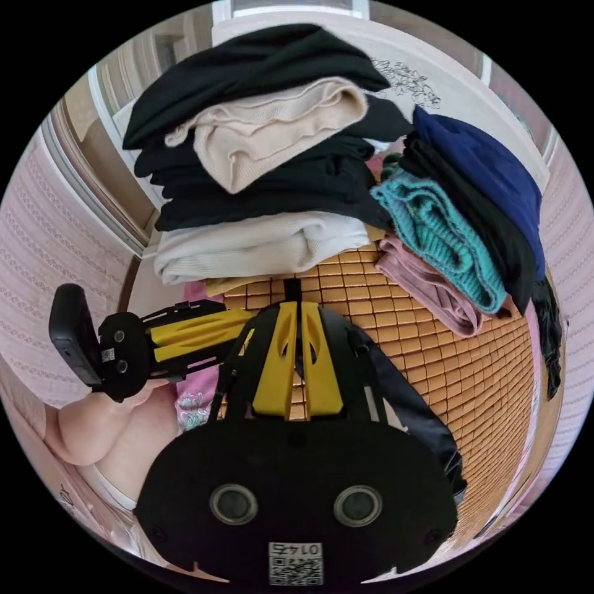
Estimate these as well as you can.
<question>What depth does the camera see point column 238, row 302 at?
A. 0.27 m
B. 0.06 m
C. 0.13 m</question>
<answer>A.</answer>
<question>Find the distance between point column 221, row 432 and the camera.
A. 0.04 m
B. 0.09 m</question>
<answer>A.</answer>
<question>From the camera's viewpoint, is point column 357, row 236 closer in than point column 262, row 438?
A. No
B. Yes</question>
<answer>A.</answer>
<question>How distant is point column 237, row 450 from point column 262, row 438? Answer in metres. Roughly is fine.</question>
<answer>0.01 m</answer>
